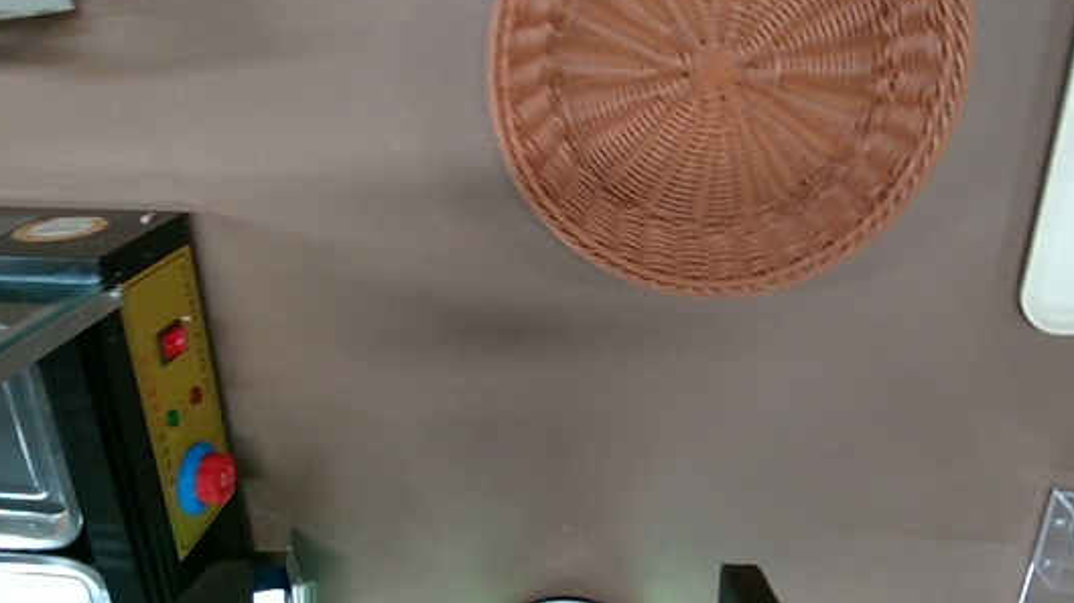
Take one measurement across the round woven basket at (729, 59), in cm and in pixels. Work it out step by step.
Actual span ≈ 28.8 cm
Opposite edges: (490, 59), (967, 59)
Span in pixels = 967 - 490 = 477 px
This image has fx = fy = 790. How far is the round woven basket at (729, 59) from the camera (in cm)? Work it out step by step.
Depth = focal length · actual span / span in pixels = 790 · 28.8 / 477 = 47.7 cm
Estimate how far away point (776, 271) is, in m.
0.54
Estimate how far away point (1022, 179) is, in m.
0.55
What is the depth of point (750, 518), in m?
0.68
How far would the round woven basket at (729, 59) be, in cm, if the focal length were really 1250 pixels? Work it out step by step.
Depth = focal length · actual span / span in pixels = 1250 · 28.8 / 477 = 75.5 cm
